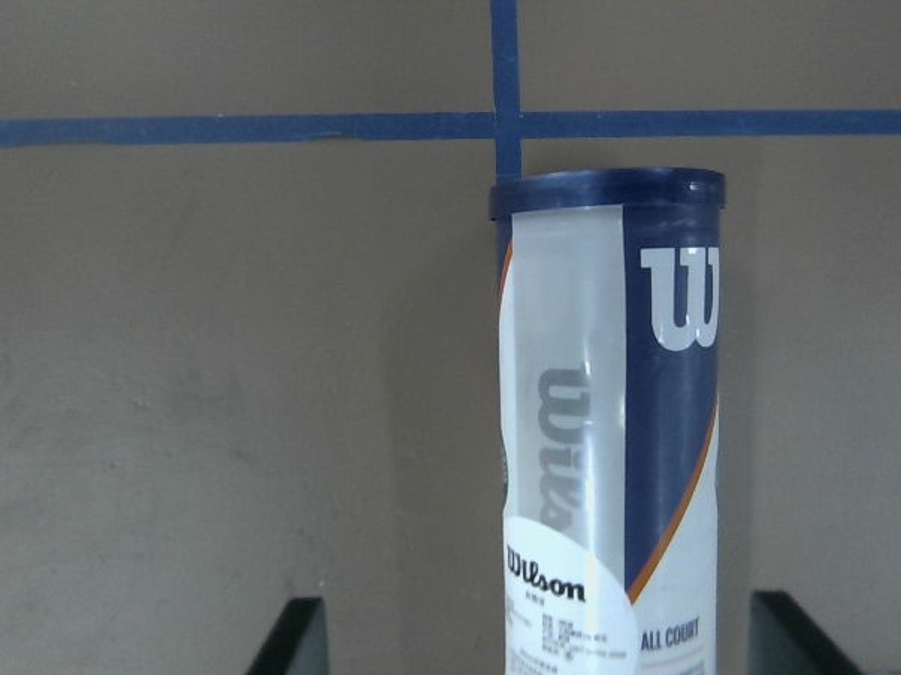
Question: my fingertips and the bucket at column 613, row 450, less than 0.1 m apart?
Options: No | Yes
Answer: Yes

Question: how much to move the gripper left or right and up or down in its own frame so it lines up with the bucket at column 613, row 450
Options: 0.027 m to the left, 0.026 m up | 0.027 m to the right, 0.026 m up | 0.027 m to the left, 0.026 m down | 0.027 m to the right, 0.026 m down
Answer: 0.027 m to the right, 0.026 m up

